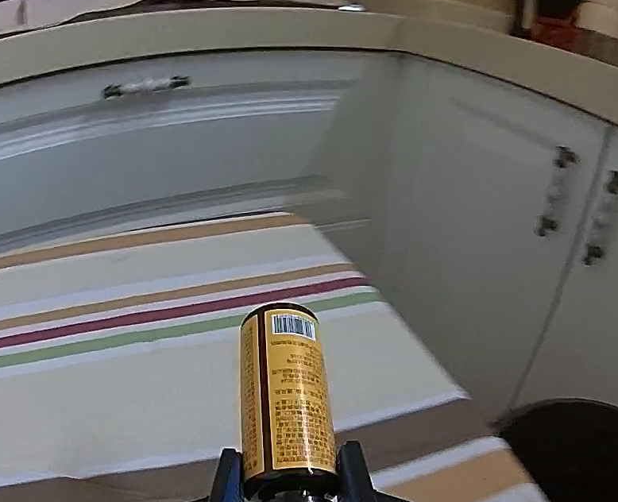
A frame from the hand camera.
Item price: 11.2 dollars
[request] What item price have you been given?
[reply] The item price is 11.2 dollars.
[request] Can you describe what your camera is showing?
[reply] A yellow-labelled container is at your gripper over a striped cloth, with white cabinets, a pale countertop and a dark round object around it.
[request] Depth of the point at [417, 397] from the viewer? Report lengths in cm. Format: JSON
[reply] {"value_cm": 24.3}
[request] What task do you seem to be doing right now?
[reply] Gripping or moving a bottle
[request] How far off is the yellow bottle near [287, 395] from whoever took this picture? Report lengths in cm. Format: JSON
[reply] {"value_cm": 11.3}
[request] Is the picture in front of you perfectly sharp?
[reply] No, it looks somewhat soft and grainy, so fine details are hard to make out.
